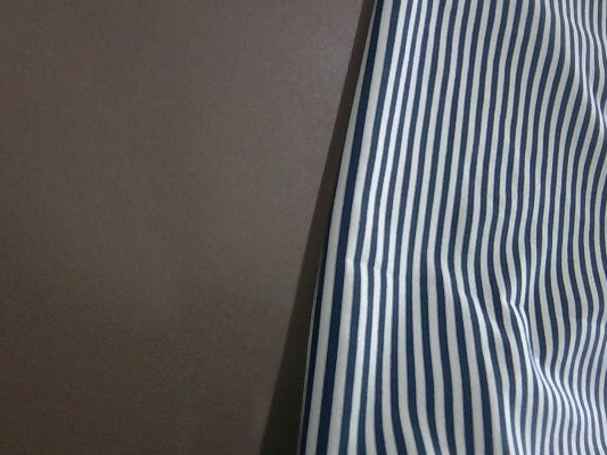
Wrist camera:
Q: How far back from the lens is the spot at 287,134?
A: Around 0.17 metres
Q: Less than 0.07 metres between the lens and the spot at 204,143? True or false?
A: False
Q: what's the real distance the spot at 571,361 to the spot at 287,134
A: Around 0.14 metres
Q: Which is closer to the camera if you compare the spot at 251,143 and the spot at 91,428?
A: The spot at 91,428
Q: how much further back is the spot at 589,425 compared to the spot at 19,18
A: Around 0.06 metres
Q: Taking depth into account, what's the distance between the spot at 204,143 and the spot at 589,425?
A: Around 0.18 metres
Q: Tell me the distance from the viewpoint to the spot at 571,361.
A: Around 0.20 metres
